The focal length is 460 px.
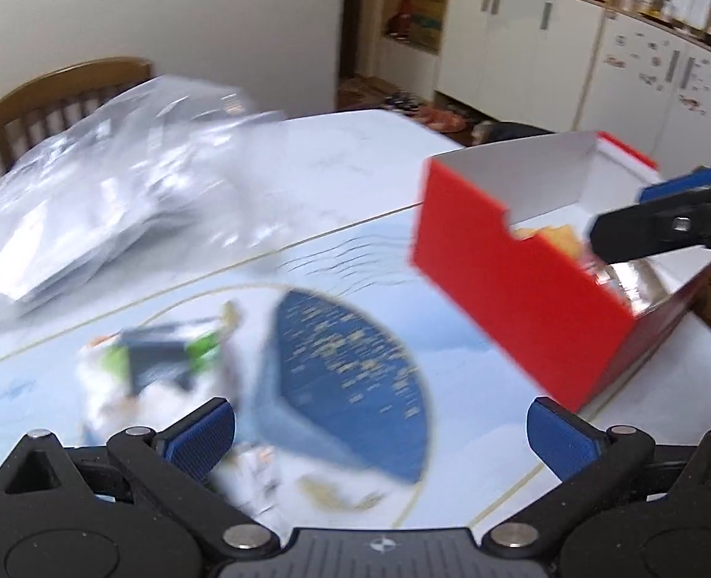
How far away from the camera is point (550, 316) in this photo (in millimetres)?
293

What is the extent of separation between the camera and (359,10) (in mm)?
2804

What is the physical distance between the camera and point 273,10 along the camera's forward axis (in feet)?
3.639

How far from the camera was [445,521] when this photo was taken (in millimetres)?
245

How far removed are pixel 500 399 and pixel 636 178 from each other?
0.331m

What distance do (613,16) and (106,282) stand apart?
83.03 inches

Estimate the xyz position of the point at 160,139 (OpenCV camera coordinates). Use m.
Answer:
(-0.160, -0.121, 0.334)

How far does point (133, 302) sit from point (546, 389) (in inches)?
13.67

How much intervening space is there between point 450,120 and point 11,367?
2.603 m

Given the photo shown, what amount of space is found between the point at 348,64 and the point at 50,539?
11.344 feet

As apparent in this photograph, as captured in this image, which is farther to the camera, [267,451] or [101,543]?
[267,451]

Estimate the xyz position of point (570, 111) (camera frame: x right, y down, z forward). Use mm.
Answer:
(1018, -859, 1889)

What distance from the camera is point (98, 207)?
336 millimetres

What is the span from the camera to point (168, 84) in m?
0.381

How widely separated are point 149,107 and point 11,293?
202 millimetres

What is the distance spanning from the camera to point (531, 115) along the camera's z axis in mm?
2098

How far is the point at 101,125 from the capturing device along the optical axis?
0.405 metres

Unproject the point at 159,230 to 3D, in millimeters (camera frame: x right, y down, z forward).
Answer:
(-179, -53, 385)

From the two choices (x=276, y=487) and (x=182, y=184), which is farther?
(x=182, y=184)

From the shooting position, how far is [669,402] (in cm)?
31.2

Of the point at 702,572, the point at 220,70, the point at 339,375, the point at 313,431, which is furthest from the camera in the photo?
the point at 220,70

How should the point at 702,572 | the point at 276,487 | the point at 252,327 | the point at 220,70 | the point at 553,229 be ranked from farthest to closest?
the point at 220,70
the point at 553,229
the point at 252,327
the point at 276,487
the point at 702,572

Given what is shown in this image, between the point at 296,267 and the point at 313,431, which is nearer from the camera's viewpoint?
the point at 313,431
